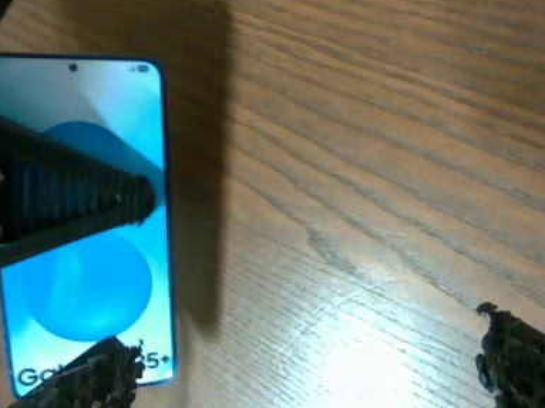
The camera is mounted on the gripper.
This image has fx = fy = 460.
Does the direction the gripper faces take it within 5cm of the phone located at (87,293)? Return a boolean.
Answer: False
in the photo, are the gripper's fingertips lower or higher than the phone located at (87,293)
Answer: Lower
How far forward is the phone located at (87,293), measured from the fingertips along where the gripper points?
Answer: 104mm
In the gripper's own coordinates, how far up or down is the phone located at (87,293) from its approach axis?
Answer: 58mm down
